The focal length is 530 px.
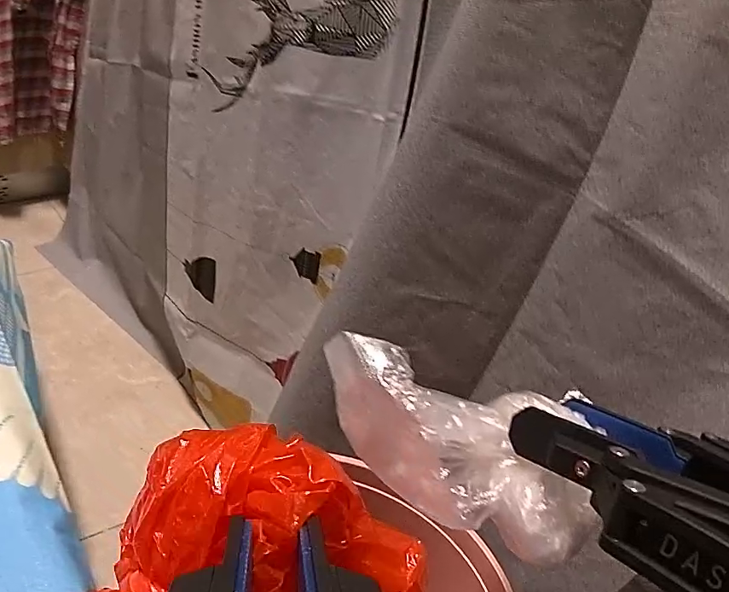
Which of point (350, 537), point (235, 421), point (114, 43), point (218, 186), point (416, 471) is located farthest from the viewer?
point (114, 43)

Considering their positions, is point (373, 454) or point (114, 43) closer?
point (373, 454)

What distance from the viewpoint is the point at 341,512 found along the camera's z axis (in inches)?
4.78

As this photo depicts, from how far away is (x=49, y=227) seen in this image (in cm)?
102.9

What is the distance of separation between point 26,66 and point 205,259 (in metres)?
0.733

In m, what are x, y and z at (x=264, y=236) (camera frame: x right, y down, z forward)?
(-0.099, -0.061, 0.523)

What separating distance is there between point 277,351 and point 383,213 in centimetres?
26.1

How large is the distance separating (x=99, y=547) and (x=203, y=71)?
0.538 m

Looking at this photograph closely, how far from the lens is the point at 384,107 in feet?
1.351

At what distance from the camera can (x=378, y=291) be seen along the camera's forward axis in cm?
37.2

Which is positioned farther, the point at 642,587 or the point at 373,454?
the point at 642,587

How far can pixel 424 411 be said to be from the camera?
0.158m

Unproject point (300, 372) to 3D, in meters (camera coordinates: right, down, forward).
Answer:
(-0.053, 0.063, 0.429)

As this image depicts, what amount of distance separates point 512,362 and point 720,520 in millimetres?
277

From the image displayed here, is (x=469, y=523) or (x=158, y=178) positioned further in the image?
(x=158, y=178)

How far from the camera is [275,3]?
1.370 feet

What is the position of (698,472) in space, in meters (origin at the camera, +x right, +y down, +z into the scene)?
(0.129, 0.057, 0.161)

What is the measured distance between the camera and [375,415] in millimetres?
157

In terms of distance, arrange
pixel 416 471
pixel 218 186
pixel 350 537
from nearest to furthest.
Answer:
pixel 350 537
pixel 416 471
pixel 218 186

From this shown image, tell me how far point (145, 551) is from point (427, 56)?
1.248 ft

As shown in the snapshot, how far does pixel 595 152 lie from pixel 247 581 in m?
0.324

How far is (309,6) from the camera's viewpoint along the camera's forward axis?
16.01 inches

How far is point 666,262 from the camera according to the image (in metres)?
0.279
